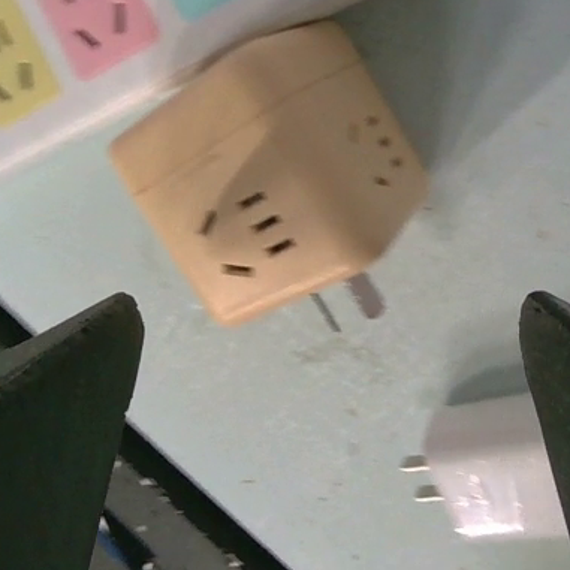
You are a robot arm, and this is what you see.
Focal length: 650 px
After a left-right flip of the image, is the beige cube plug located at (270, 166) to the left or right of the white charger located at (485, 458)? Right
If air were blown at the white charger located at (485, 458) from the outside inward toward the photo's middle, which way would the white charger located at (485, 458) be pushed, right or left? Left
To crop the beige cube plug located at (270, 166) out of the photo while keeping the white charger located at (485, 458), which edge should you trim from: bottom or top? Top
